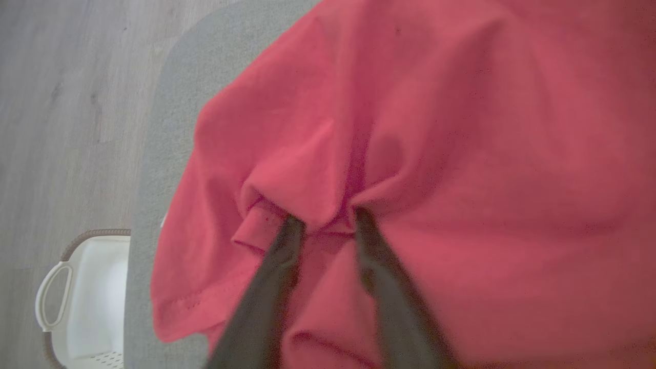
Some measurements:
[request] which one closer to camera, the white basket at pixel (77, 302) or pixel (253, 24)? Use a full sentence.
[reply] Between pixel (253, 24) and the white basket at pixel (77, 302), the nearer to the camera turns out to be pixel (253, 24).
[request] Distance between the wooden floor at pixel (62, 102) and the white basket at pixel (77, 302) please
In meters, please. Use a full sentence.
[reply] distance from the wooden floor at pixel (62, 102) to the white basket at pixel (77, 302) is roughly 0.695 m
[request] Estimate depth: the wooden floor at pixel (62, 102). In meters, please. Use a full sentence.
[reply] The wooden floor at pixel (62, 102) lies at roughly 0.746 m from the camera.
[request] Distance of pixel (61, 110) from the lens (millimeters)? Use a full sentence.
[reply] Seen from the camera, pixel (61, 110) lies at a depth of 740 mm.
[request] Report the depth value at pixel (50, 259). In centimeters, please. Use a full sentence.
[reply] Along the camera's viewing axis, pixel (50, 259) is 62.9 cm out.
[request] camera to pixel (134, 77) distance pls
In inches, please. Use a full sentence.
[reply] Relative to the camera, pixel (134, 77) sits at a depth of 28.1 in.
